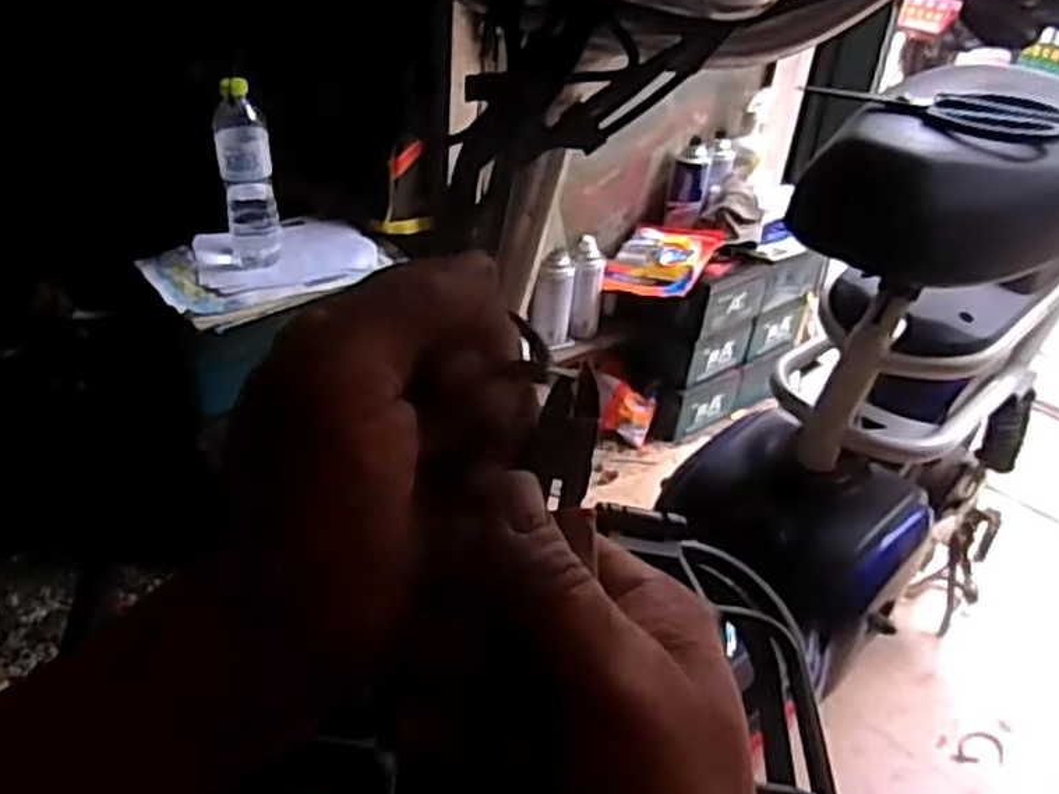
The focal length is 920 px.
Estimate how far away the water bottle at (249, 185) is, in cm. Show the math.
Endpoints: (232, 77), (259, 268)
True size ≈ 23.6 cm
Apparent size = √((259 − 232)² + (268 − 77)²) = 193 px
Depth = focal length × true size ÷ apparent size = 920 × 23.6 ÷ 193 = 112.5 cm
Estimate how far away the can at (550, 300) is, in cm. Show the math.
Endpoints: (560, 247), (548, 352)
True size ≈ 16.5 cm
Apparent size = √((560 − 548)² + (352 − 247)²) = 106 px
Depth = focal length × true size ÷ apparent size = 920 × 16.5 ÷ 106 = 143.2 cm
